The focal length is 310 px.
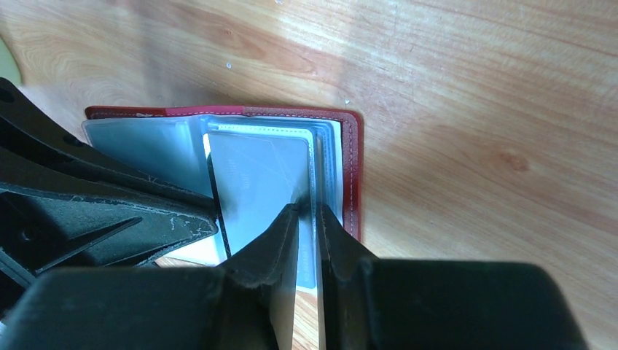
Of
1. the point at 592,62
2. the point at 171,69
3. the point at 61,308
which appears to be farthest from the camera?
the point at 171,69

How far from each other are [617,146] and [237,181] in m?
0.141

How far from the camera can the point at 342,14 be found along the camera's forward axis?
0.115 meters

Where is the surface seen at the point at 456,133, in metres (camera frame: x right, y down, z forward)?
(0.053, -0.014, 0.109)

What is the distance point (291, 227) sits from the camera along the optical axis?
11.4cm

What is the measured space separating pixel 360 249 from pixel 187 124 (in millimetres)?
108

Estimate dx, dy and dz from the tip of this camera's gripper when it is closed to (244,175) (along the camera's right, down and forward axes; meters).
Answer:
(-0.024, -0.017, 0.005)

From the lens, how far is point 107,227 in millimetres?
145

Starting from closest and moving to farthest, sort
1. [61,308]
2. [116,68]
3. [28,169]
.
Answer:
1. [61,308]
2. [28,169]
3. [116,68]

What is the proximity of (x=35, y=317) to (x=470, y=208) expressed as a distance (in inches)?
4.84

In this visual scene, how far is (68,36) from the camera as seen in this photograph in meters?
0.249

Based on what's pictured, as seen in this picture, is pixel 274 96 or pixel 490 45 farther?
pixel 274 96

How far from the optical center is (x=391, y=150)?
125 millimetres

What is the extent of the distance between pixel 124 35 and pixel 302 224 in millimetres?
171

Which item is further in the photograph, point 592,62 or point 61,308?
point 592,62

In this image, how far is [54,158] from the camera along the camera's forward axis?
0.144 metres

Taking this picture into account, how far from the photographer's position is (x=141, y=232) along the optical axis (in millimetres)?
150

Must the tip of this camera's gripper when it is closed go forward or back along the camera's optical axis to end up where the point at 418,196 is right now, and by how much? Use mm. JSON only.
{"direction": "back", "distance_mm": 23}

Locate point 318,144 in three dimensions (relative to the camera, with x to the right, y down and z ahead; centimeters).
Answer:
(0.6, -1.2, 13.5)

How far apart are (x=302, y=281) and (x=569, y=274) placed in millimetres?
113

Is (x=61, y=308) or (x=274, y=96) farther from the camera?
(x=274, y=96)

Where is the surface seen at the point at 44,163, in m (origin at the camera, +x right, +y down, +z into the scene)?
(-0.121, -0.004, 0.143)

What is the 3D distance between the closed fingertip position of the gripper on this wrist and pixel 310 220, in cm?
0.9

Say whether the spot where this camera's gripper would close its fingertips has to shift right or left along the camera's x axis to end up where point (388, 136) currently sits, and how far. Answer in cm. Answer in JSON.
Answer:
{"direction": "right", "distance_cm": 3.9}

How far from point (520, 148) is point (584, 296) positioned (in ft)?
0.186

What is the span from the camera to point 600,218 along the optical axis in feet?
0.309

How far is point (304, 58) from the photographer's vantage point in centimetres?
13.2
